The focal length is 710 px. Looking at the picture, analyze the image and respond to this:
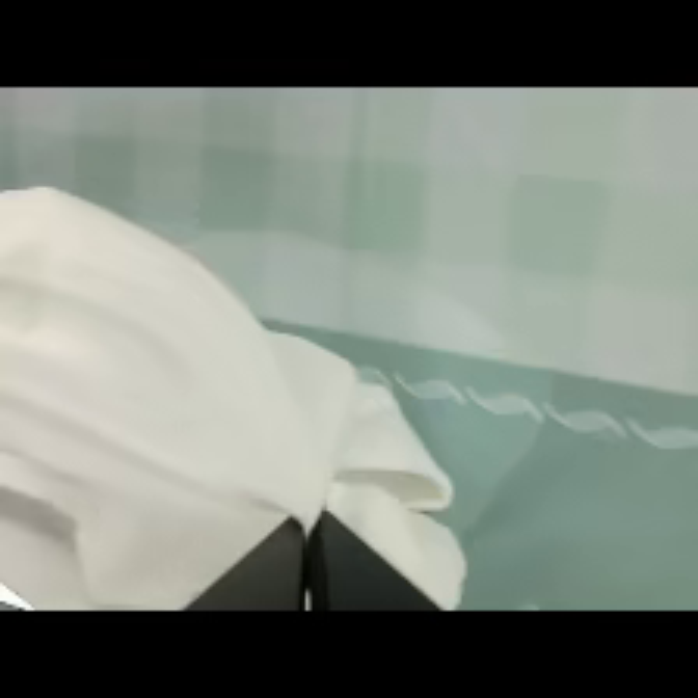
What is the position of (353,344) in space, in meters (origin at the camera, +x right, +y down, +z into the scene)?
(0.025, -0.022, 0.360)

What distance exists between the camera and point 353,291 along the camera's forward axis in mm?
356

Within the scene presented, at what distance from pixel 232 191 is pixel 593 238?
0.590 ft

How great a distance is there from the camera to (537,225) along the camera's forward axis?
0.324m

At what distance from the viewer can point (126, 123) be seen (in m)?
0.392

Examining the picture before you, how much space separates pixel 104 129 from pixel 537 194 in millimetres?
236

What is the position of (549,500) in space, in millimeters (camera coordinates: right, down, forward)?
(114, 52, 330)

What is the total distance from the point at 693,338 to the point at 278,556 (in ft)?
0.765

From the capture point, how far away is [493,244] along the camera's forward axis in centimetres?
33.1

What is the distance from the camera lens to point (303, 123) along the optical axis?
1.166 feet

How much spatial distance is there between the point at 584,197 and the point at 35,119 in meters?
0.301

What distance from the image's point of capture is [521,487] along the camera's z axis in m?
0.334

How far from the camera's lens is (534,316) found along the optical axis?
1.074ft

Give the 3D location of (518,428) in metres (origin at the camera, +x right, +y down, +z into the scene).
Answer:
(0.100, 0.019, 0.332)

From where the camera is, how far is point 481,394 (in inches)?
13.30

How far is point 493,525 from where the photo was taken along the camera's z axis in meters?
0.340

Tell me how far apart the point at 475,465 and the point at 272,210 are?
16.4cm
